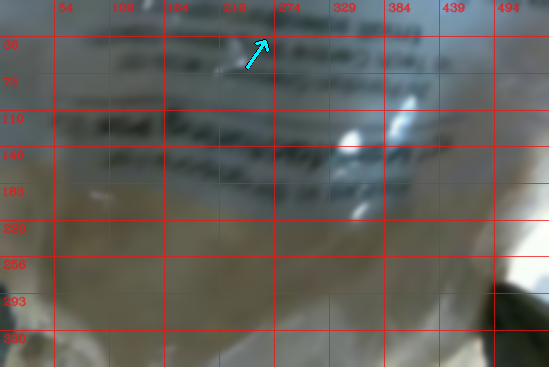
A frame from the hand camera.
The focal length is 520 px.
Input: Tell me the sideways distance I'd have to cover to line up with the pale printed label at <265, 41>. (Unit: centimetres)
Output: 0.4 cm to the right.
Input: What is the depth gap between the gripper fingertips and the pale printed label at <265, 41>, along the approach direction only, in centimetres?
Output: ~1.0 cm.
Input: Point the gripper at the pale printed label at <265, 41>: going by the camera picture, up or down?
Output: Up.
